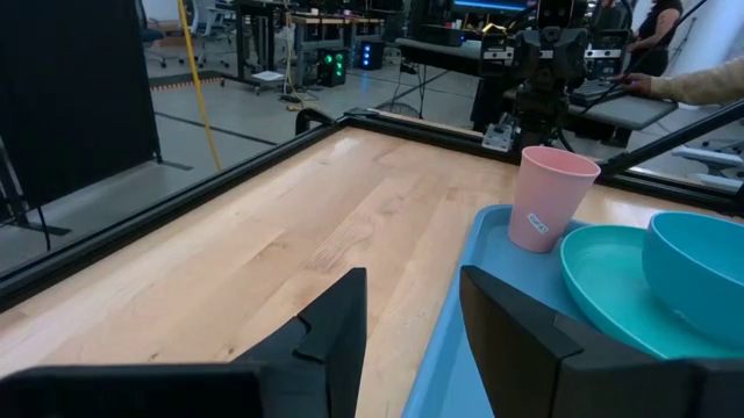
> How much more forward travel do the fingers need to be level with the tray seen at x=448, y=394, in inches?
4
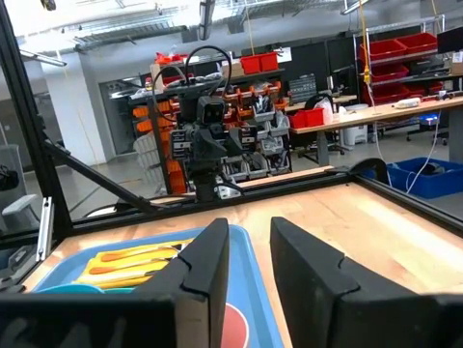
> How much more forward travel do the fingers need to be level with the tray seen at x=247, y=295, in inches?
9
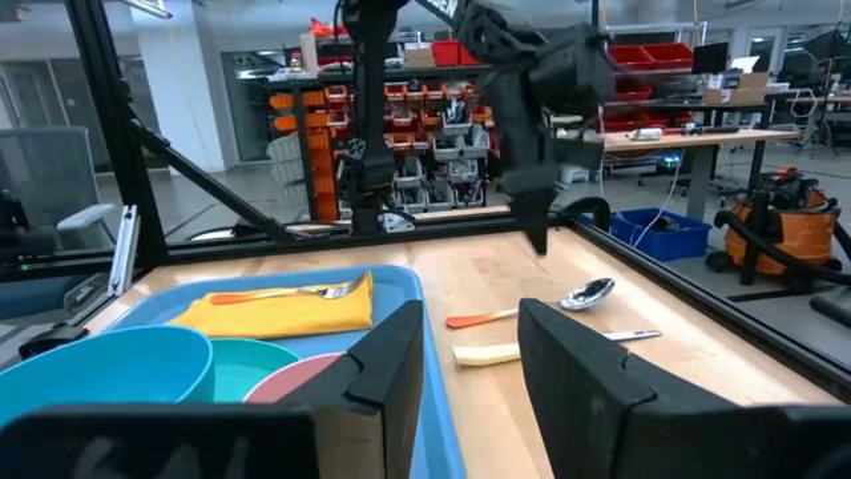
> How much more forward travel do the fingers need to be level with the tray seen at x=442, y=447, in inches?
5
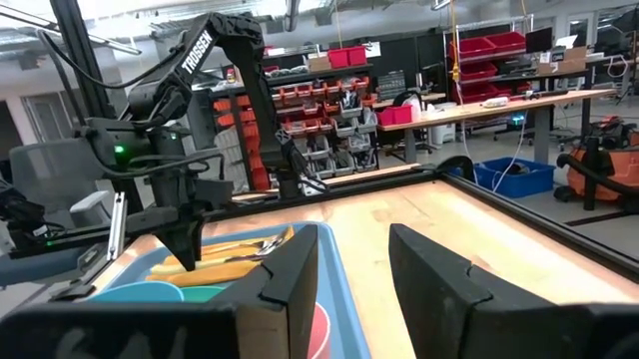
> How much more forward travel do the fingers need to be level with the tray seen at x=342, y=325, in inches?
7
